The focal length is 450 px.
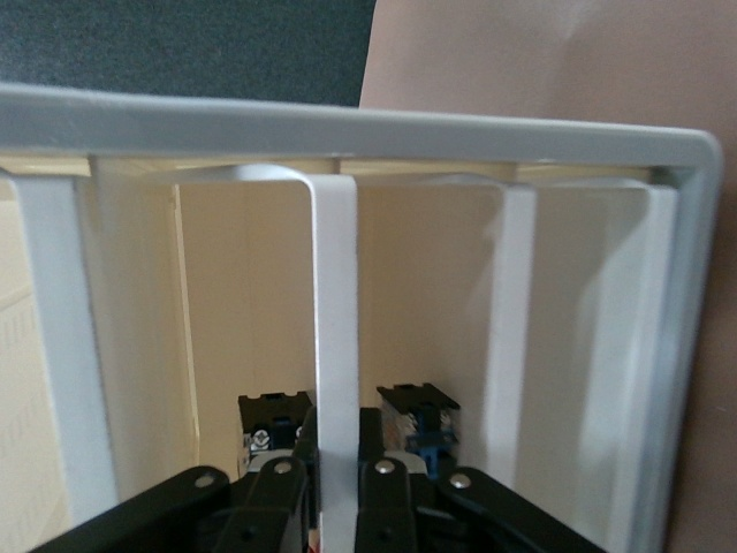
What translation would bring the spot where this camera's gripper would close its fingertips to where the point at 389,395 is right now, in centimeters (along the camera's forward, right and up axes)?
(5.0, 1.9, 0.7)

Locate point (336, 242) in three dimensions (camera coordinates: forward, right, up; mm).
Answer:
(122, -10, 11)

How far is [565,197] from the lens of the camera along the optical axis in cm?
20.9

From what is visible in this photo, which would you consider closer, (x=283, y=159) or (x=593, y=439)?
(x=283, y=159)

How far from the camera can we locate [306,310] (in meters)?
0.294

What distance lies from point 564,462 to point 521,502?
0.477ft

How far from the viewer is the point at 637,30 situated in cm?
20.8

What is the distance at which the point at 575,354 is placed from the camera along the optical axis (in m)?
0.219

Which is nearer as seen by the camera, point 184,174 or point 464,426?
point 184,174

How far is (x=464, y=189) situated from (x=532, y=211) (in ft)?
0.109

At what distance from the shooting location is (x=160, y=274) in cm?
20.0

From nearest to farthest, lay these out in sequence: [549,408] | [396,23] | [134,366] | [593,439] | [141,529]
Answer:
[141,529] → [134,366] → [593,439] → [549,408] → [396,23]

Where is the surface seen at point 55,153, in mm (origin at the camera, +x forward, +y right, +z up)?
(100, -71, 29)

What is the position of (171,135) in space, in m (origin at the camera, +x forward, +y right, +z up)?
(0.106, -0.048, 0.035)

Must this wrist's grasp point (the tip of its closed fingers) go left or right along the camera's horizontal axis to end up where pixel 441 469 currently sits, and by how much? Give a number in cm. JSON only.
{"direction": "right", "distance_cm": 4.2}

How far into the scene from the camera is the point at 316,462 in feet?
0.439

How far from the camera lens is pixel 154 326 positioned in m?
0.177

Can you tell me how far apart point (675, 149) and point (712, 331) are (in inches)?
3.08

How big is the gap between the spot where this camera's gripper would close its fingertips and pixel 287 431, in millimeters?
27

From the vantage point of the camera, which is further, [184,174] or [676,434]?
[676,434]

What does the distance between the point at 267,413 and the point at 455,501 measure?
0.330 ft

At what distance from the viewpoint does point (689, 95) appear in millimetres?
187

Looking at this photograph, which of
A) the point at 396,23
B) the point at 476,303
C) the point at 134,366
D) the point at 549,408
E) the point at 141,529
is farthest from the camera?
the point at 396,23

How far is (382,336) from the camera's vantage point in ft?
0.879

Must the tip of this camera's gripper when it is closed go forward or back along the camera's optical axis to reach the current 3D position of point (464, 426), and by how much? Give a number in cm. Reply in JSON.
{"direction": "forward", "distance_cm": 2.5}

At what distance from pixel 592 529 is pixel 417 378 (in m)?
0.110

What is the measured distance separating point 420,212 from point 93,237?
0.138 meters
